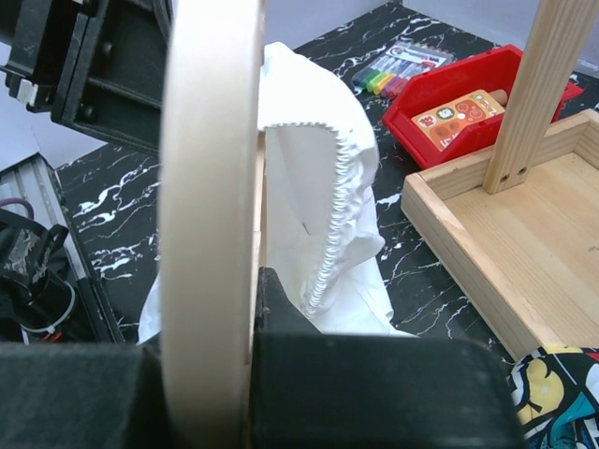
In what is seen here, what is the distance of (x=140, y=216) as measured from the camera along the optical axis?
53.0cm

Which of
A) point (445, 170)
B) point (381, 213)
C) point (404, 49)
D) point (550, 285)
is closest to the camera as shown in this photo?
point (550, 285)

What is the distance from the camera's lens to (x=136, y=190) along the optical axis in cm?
56.3

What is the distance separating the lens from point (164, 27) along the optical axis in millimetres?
175

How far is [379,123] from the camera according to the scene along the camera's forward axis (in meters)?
0.589

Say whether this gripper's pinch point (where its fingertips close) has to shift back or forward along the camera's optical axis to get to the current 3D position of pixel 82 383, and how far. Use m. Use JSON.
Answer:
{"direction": "back", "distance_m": 0.118}

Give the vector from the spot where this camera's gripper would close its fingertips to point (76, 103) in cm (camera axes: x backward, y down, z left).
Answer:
(-2.2, -7.2, 7.8)

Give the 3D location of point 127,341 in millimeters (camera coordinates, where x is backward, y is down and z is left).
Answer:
(-419, 126, 184)

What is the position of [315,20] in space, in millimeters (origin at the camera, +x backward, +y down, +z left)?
(-764, -382, -29)

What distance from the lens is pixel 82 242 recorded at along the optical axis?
514 millimetres

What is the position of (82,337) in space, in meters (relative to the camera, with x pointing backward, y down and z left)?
(-0.421, 0.123, 0.236)

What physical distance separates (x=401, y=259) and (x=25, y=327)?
412 millimetres

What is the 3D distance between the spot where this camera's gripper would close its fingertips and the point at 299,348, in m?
0.116

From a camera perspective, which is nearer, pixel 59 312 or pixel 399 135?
pixel 59 312

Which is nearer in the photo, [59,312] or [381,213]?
[59,312]

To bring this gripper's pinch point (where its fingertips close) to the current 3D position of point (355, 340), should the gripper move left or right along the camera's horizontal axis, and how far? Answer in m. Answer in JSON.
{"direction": "right", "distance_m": 0.024}

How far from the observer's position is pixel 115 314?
441mm

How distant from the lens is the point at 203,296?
40 mm

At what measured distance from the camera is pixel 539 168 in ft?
1.629

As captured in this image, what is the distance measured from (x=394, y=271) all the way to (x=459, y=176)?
0.424 ft

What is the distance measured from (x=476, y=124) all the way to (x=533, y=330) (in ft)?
0.735

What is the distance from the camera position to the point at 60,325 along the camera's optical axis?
1.363ft

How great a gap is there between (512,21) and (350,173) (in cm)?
66.8

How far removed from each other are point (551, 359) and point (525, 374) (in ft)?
0.078

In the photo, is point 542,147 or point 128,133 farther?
point 542,147

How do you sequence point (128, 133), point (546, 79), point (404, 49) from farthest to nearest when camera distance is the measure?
point (404, 49), point (546, 79), point (128, 133)

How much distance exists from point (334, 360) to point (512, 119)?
429 millimetres
